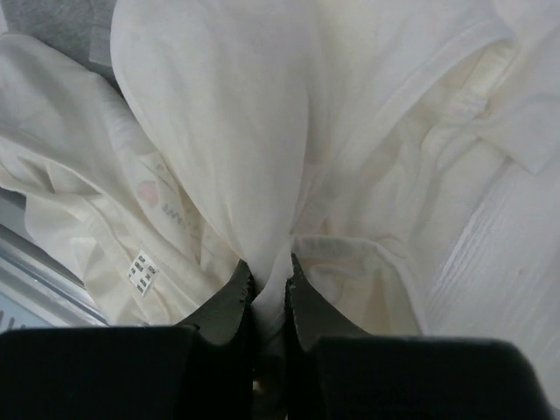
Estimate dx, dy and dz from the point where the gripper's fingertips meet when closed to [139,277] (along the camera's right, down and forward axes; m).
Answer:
(-0.060, 0.009, 0.005)

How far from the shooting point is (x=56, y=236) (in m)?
0.20

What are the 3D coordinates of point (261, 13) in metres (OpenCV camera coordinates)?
(-0.008, -0.086, 0.146)

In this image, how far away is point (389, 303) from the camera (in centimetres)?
17.7

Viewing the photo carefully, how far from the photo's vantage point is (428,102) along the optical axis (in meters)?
0.18

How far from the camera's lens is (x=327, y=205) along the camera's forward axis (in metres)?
0.17

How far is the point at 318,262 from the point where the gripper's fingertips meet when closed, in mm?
25

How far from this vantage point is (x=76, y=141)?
0.18 metres

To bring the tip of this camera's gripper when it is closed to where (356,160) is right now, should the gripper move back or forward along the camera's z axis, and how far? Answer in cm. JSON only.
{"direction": "forward", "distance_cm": 2.3}

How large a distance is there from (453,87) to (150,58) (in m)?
0.15

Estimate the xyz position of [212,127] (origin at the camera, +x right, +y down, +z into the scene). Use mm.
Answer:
(-26, -33, 132)

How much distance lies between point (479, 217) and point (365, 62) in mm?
102

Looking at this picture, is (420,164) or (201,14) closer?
(201,14)

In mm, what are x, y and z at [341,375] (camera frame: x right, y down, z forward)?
(6, 15, 32)

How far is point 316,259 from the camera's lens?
0.524ft

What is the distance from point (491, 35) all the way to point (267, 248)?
5.75 inches

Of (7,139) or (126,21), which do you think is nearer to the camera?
(126,21)

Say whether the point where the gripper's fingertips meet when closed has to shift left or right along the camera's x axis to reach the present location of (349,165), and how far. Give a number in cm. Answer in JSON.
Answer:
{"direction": "right", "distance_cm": 3.9}

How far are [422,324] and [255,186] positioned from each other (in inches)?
4.80

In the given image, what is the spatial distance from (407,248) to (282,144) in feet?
0.32

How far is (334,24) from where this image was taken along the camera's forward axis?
0.17m

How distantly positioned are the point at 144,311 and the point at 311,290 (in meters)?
0.09

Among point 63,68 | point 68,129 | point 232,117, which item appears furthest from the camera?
point 63,68

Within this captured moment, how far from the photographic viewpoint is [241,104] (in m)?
0.13

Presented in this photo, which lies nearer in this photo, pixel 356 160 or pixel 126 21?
pixel 126 21

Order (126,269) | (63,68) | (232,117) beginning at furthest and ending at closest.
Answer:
(63,68)
(126,269)
(232,117)

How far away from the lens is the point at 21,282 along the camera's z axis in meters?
0.26
